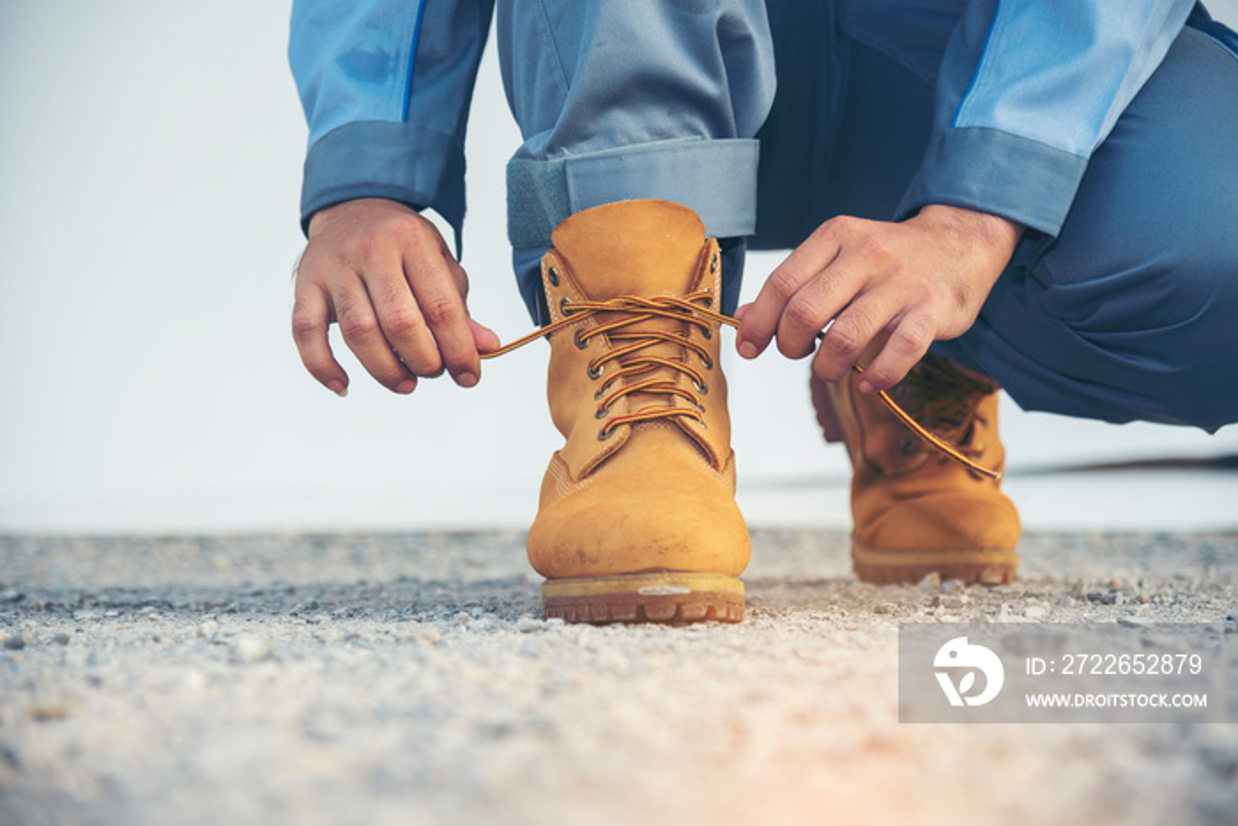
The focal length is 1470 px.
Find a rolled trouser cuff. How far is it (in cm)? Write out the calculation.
Pixel: (632, 179)
Edges: (508, 195), (756, 175)
Size in pixels = sqrt((756 - 508)^2 + (195 - 175)^2) = 249 px
Physical size ≈ 14.3 cm
Distance = focal length * physical size / size in pixels = 1470 * 14.3 / 249 = 84.4 cm
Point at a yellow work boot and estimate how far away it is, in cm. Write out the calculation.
Pixel: (639, 423)
Edges: (628, 204), (646, 618)
Size in pixels = sqrt((646 - 628)^2 + (618 - 204)^2) = 414 px
Physical size ≈ 23.2 cm
Distance = focal length * physical size / size in pixels = 1470 * 23.2 / 414 = 82.4 cm
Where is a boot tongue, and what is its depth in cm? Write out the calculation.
Pixel: (635, 271)
Edges: (621, 202), (665, 405)
Size in pixels = sqrt((665 - 621)^2 + (405 - 202)^2) = 208 px
Physical size ≈ 11.7 cm
Distance = focal length * physical size / size in pixels = 1470 * 11.7 / 208 = 82.7 cm
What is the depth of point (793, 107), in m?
1.071
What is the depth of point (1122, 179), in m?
0.914
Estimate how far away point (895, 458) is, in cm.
110.0
